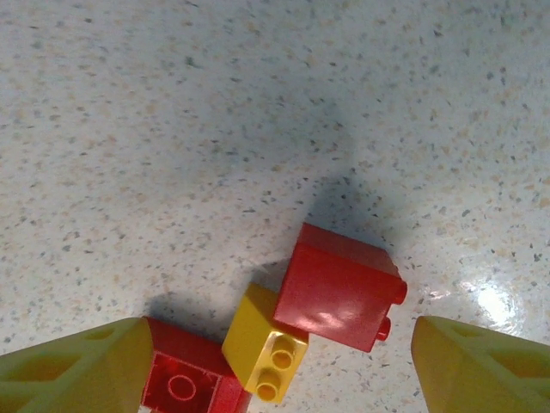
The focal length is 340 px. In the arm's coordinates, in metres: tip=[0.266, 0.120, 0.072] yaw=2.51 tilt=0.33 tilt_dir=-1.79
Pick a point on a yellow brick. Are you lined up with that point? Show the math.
Yellow brick: pixel (265, 346)
Where the gripper would land: (292, 291)
Gap right in the picture ≈ -0.011 m
Gap up in the picture ≈ -0.024 m
Picture right, in the arm's axes = (cos(yaw), sin(yaw)) = (cos(2.51), sin(2.51)) = (-0.807, 0.590)
Picture up, in the arm's axes = (-sin(yaw), cos(yaw)) = (-0.590, -0.807)
Move = gap right × picture right + gap up × picture up = -0.011 × (-0.807, 0.590) + (-0.024) × (-0.590, -0.807) = (0.023, 0.013) m
Goal = tip + move = (0.266, 0.120) + (0.023, 0.013) = (0.289, 0.133) m
Length of the move = √(0.023² + 0.013²) = 0.026 m
Lined up (within 0.02 m)? 0.026 ≥ 0.02, so no
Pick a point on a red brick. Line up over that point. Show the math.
Red brick: pixel (339, 297)
Where the gripper would land: (292, 291)
Gap right in the picture ≈ 0.018 m
Gap up in the picture ≈ -0.002 m
Picture right, in the arm's axes = (cos(yaw), sin(yaw)) = (cos(2.51), sin(2.51)) = (-0.807, 0.590)
Picture up, in the arm's axes = (-sin(yaw), cos(yaw)) = (-0.590, -0.807)
Move = gap right × picture right + gap up × picture up = 0.018 × (-0.807, 0.590) + (-0.002) × (-0.590, -0.807) = (-0.013, 0.012) m
Goal = tip + move = (0.266, 0.120) + (-0.013, 0.012) = (0.253, 0.132) m
Length of the move = √((-0.013)² + 0.012²) = 0.018 m
Lined up already (within 0.02 m)? 0.018 < 0.02, so yes
